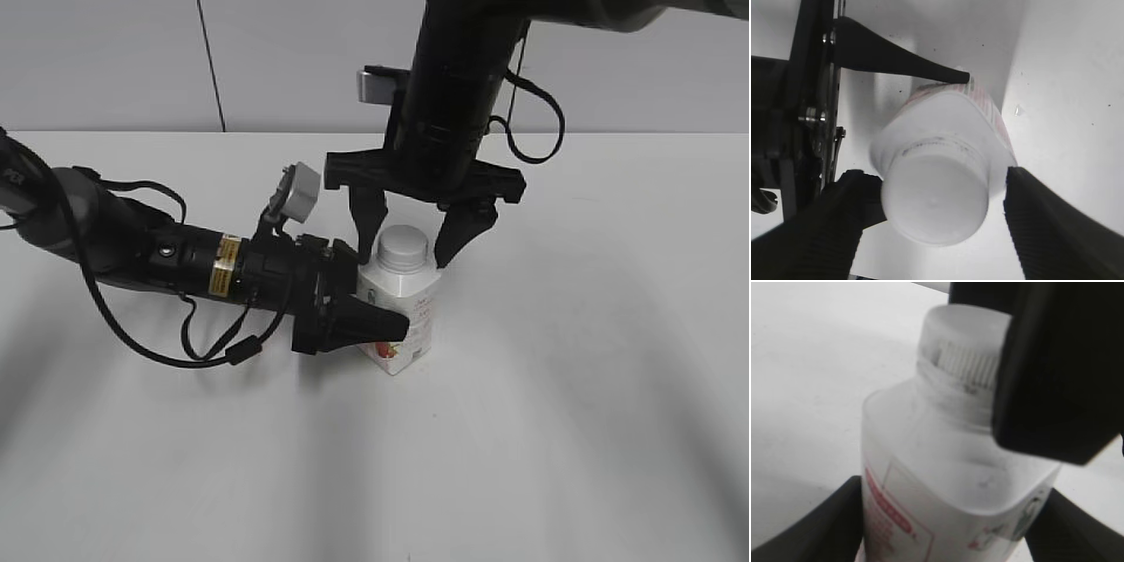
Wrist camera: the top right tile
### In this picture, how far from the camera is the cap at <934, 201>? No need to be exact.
0.11 meters

